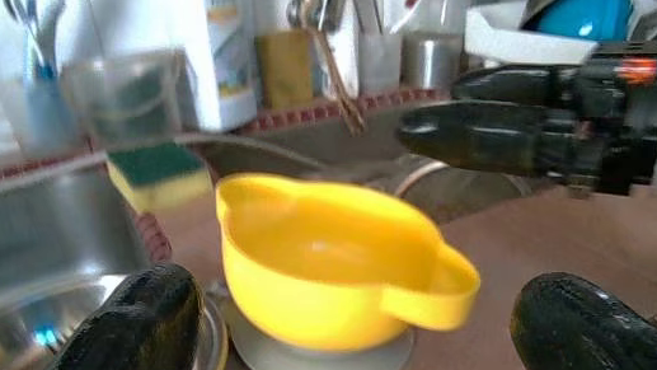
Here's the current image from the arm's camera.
How wide does the hand have to open to take the yellow bowl? Roughly is fine. Say it as you would aloud.
Four inches.
Which has more distance from the camera: the yellow-green sponge or the yellow bowl?
The yellow-green sponge.
